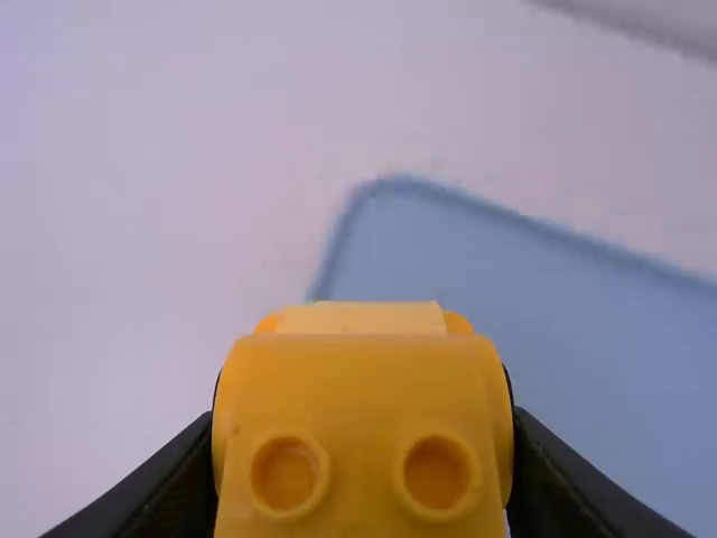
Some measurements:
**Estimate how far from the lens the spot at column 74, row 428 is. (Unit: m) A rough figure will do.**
0.18 m

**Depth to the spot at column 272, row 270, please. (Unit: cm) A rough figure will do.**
22 cm

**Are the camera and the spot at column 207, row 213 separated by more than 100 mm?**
yes

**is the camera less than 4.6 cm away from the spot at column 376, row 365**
no

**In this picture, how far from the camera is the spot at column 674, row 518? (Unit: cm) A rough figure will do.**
20 cm

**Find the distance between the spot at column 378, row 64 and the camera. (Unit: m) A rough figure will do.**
0.27 m

